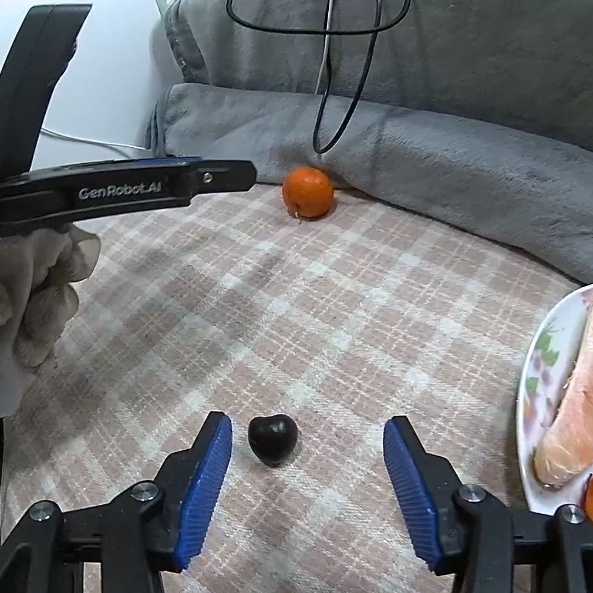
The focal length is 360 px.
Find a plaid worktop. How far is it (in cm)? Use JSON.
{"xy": [301, 324], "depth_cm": 22.0}
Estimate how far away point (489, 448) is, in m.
0.156
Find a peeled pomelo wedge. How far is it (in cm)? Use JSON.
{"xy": [586, 392], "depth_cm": 12.5}
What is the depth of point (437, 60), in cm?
19.6
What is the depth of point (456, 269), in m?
0.223
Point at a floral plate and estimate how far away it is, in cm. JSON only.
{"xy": [545, 342], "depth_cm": 14.7}
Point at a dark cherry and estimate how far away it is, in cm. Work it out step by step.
Position in the image: (273, 439)
Endpoints: (249, 443), (298, 438)
Apparent span = sqrt((298 - 249)**2 + (443 - 438)**2) = 49 px
True span ~ 2.4 cm
Distance from the camera = focal length * true span / apparent span = 360 * 2.4 / 49 = 17.6 cm
